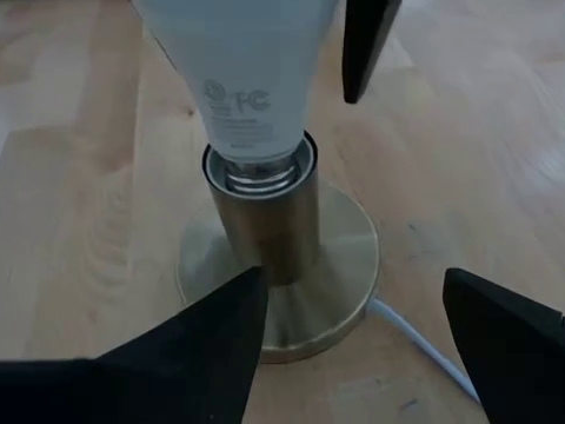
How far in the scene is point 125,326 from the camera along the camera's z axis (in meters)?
0.189

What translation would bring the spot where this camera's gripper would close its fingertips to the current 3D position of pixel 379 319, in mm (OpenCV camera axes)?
(25, 32, 70)

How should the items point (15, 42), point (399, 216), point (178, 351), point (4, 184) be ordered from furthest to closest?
point (15, 42) → point (4, 184) → point (399, 216) → point (178, 351)

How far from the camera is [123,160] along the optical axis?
0.260 metres

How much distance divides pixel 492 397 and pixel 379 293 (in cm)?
10.6

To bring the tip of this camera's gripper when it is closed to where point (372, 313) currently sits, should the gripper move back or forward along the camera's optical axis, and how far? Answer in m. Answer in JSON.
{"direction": "forward", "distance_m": 0.072}

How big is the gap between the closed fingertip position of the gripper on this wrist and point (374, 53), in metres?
0.068

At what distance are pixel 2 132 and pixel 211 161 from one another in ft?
0.747

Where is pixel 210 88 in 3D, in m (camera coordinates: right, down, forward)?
(-0.019, -0.032, 0.103)

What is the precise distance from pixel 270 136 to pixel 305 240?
5.9 cm

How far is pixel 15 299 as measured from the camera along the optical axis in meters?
0.204

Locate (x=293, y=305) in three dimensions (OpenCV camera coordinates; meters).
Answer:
(0.005, 0.042, 0.174)

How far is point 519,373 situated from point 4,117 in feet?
1.154

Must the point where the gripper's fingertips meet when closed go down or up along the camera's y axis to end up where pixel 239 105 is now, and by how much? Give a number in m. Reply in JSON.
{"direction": "up", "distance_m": 0.048}

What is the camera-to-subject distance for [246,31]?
85 mm

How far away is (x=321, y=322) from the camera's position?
0.171m

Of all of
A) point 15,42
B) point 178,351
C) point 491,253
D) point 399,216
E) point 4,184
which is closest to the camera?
point 178,351

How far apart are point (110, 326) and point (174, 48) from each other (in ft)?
0.474

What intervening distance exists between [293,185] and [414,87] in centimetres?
19.3

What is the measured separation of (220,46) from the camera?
8.9 centimetres

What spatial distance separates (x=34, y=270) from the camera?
0.702 feet

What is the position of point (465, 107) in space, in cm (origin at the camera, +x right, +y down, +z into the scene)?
(13.1, -7.5, 26.2)

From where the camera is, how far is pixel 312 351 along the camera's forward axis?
168 mm

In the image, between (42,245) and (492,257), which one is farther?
(42,245)

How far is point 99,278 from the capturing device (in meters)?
0.207

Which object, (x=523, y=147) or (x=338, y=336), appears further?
(x=523, y=147)

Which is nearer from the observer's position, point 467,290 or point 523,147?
point 467,290
